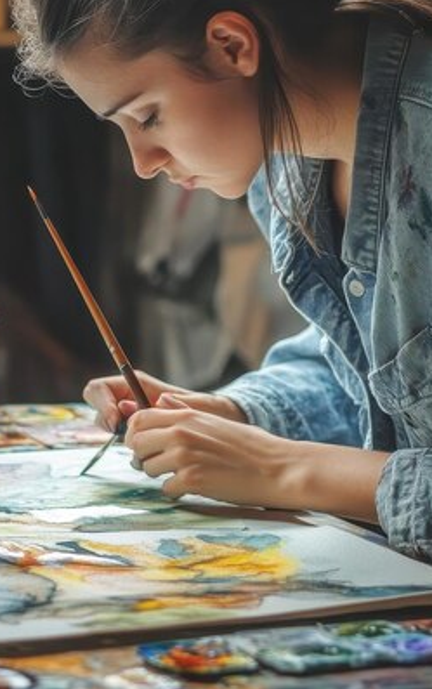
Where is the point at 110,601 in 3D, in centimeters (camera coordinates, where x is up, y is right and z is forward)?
(-18, -7, 125)

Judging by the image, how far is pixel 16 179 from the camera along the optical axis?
415 centimetres

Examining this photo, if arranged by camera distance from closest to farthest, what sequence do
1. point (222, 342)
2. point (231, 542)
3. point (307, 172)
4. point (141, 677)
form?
point (141, 677) → point (231, 542) → point (307, 172) → point (222, 342)

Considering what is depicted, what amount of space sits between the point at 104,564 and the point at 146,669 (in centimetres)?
26

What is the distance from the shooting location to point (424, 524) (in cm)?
144

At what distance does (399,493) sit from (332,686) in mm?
416

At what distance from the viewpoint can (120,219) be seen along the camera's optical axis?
13.7 ft

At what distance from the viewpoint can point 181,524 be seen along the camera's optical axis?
152 cm

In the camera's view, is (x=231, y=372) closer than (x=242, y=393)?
No

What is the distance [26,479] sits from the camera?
1.72 metres

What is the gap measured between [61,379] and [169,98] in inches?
103

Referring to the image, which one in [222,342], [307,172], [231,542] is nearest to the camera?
[231,542]

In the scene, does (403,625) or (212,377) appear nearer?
(403,625)

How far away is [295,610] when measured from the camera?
122 cm

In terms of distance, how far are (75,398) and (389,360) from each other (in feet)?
8.49

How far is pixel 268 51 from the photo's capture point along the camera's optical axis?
5.32 ft

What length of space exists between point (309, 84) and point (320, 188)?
18cm

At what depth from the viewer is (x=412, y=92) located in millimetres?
1568

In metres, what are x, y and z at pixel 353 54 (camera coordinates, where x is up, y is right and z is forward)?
(0.27, 0.13, 1.66)

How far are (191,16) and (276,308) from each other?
2369mm

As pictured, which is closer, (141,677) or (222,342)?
(141,677)

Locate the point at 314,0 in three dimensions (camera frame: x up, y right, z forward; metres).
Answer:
(0.31, 0.09, 1.63)

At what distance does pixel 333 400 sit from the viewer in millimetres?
1956
